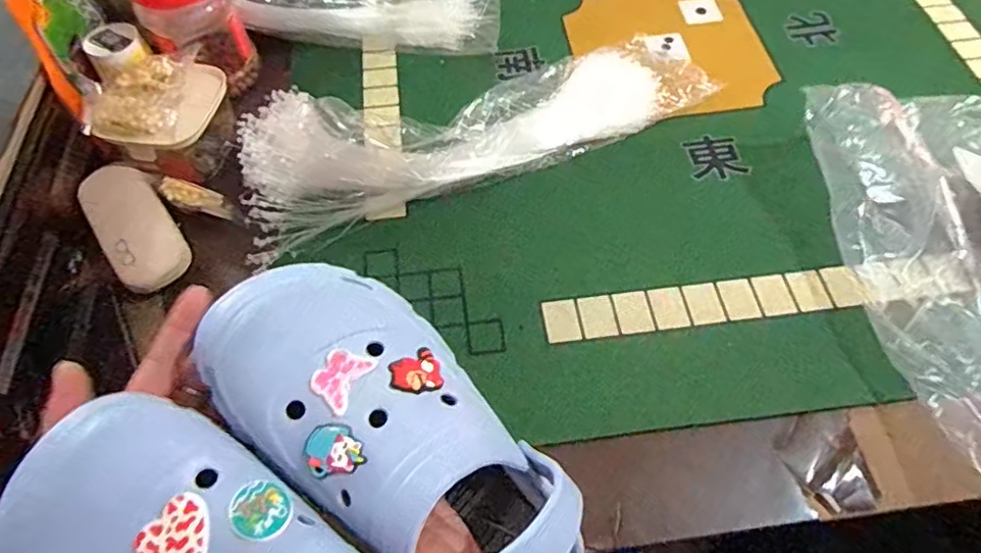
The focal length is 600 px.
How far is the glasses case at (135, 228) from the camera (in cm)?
54.5
